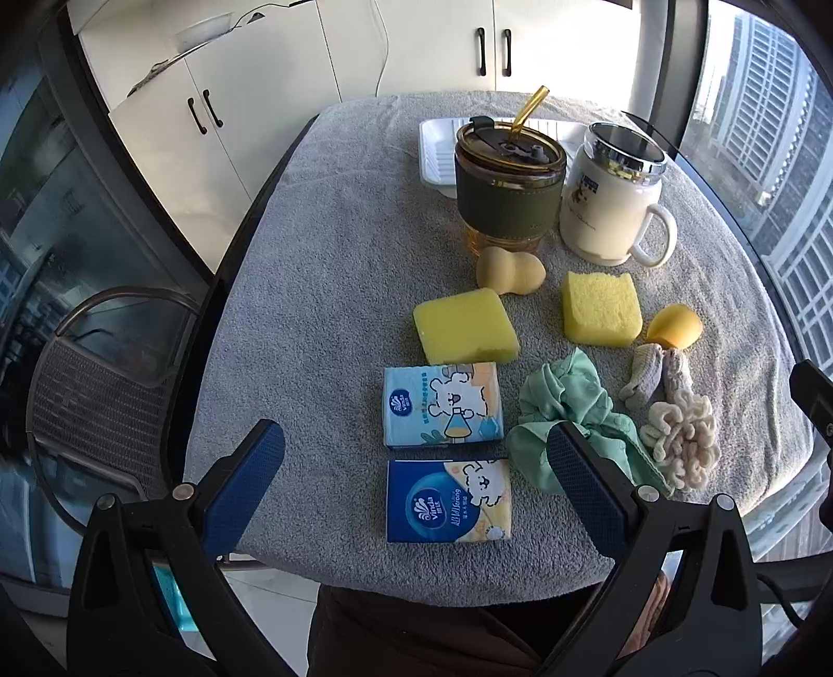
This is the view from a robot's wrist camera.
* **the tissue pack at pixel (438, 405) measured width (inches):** 2
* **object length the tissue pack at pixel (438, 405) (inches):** 3
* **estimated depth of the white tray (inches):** 16
